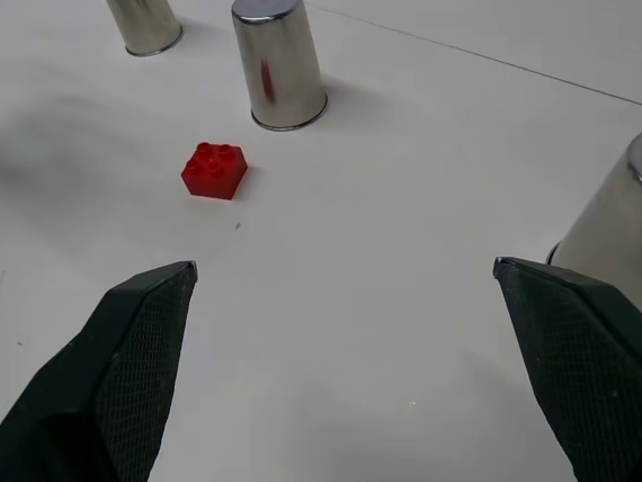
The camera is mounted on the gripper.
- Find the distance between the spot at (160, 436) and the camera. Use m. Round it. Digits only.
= 0.08
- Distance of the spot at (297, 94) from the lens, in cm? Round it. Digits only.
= 30
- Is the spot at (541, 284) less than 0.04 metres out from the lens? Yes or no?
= No.
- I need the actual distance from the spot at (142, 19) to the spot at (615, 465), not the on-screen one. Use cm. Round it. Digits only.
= 44
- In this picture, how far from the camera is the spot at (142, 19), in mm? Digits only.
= 387
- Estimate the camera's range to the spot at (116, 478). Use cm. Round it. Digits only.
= 6
